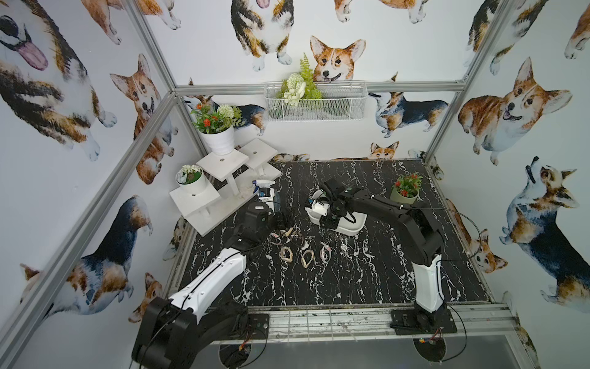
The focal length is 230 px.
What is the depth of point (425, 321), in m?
0.655
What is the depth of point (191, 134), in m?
1.084
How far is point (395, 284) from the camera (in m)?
0.837
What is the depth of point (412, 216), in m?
0.574
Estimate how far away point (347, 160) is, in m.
1.287
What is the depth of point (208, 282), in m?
0.485
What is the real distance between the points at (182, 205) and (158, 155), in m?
0.205
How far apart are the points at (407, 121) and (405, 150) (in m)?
0.190
